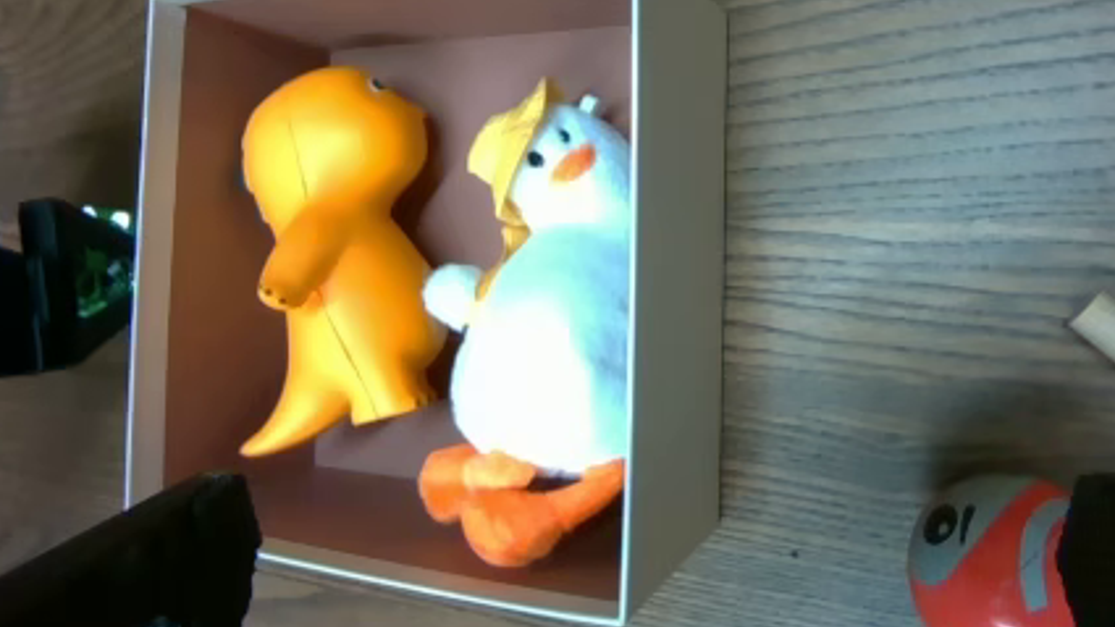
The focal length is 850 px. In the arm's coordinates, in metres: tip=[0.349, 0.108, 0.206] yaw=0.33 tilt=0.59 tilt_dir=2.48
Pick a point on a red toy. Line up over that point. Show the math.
Red toy: at (987, 531)
Spot straight below the gripper: (859, 341)
Gap right in the image ≈ 0.040 m
Gap up in the image ≈ -0.046 m
Image right, in the arm's axes = (cos(yaw), sin(yaw)) = (cos(0.33), sin(0.33)) = (0.946, 0.324)
Image up, in the arm's axes = (-sin(yaw), cos(yaw)) = (-0.324, 0.946)
Move = gap right × image right + gap up × image up = 0.040 × (0.946, 0.324) + (-0.046) × (-0.324, 0.946) = (0.053, -0.031) m
Target = tip + move = (0.349, 0.108) + (0.053, -0.031) = (0.402, 0.077) m
Length of the move = √(0.053² + (-0.031)²) = 0.061 m
Lined up to begin with (within 0.02 m)? 0.061 ≥ 0.02, so no
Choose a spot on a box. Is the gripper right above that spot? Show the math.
Box: at (463, 24)
Spot straight below the gripper: (859, 341)
Gap right in the image ≈ -0.150 m
Gap up in the image ≈ 0.119 m
Image right, in the arm's axes = (cos(yaw), sin(yaw)) = (cos(0.33), sin(0.33)) = (0.946, 0.324)
Image up, in the arm's axes = (-sin(yaw), cos(yaw)) = (-0.324, 0.946)
Move = gap right × image right + gap up × image up = -0.150 × (0.946, 0.324) + 0.119 × (-0.324, 0.946) = (-0.180, 0.064) m
Target = tip + move = (0.349, 0.108) + (-0.180, 0.064) = (0.169, 0.172) m
Length of the move = √((-0.180)² + 0.064²) = 0.191 m
Lined up (within 0.02 m)? 0.191 ≥ 0.02, so no
